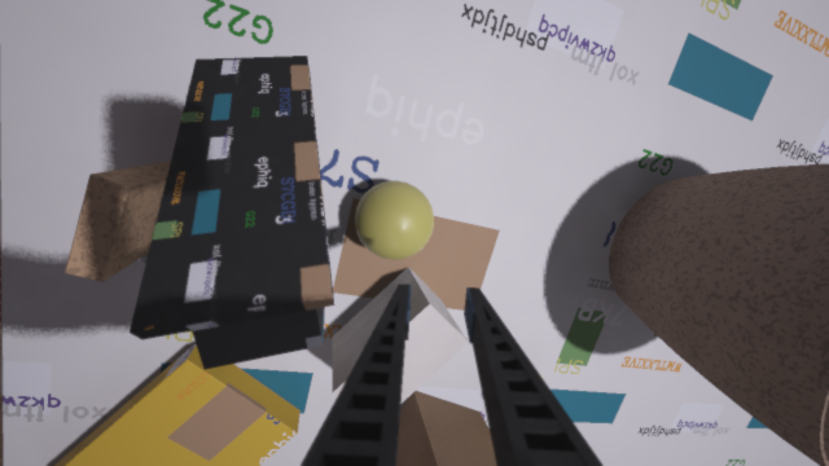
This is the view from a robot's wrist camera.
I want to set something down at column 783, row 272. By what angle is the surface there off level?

85 deg

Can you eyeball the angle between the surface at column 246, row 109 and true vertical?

39 deg

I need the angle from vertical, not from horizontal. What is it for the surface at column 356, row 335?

0 deg

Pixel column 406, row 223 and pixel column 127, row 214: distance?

14.4 centimeters

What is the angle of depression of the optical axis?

69 deg

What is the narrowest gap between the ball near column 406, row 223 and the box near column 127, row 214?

10.9 centimeters

